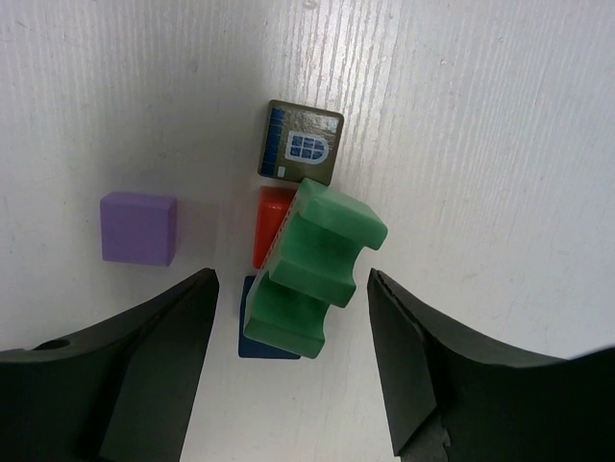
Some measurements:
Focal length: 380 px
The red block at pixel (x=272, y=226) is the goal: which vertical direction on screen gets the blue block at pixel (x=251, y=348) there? up
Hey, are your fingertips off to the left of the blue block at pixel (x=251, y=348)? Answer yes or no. no
